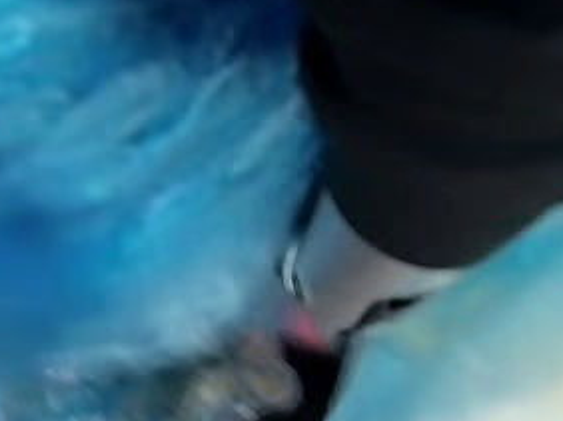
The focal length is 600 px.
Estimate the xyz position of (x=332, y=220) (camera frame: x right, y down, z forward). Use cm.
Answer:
(0.7, 0.1, 8.5)

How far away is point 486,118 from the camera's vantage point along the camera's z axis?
0.061m

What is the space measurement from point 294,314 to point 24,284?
0.164ft

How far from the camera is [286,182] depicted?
9.8 centimetres

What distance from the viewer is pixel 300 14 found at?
9.0cm

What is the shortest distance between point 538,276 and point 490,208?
0.075m

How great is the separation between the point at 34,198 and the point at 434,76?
0.059 metres

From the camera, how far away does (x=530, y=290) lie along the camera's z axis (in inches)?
5.43

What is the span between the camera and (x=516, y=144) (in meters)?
0.063

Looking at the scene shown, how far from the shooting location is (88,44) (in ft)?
0.263

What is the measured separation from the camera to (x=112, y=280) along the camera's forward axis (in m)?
0.093

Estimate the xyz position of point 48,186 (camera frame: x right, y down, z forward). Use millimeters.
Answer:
(-33, -3, 85)

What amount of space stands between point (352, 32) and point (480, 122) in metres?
0.016

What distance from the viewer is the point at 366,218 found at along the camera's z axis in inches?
3.18

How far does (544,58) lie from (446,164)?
17 millimetres

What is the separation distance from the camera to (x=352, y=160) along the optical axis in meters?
0.072

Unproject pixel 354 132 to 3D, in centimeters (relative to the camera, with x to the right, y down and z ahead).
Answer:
(0.8, -0.9, 6.9)

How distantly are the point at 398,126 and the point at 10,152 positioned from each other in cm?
5.3
